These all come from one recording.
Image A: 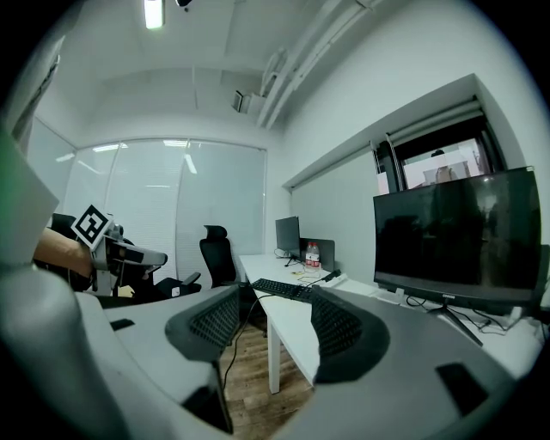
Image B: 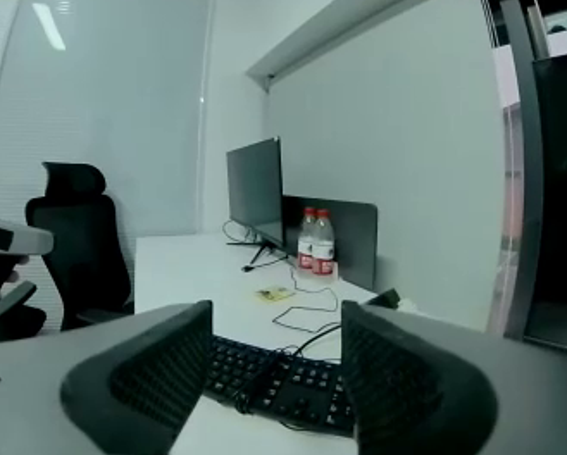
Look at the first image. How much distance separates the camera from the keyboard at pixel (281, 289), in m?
0.61 m.
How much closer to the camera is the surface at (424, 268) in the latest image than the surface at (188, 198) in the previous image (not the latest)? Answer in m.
0.64 m.
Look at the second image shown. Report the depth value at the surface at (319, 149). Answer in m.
1.12 m.
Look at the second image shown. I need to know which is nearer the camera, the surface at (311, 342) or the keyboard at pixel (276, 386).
The keyboard at pixel (276, 386).
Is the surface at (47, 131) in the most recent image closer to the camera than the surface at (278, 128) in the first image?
Yes.
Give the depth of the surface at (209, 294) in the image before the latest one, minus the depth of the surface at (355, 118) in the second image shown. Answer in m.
-0.84 m.
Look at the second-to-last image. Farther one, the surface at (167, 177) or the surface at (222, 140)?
The surface at (222, 140).
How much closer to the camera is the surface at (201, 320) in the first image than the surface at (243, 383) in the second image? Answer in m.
0.29 m.
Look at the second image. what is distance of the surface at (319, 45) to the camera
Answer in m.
1.04 m.
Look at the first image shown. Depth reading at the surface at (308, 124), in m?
1.30 m.
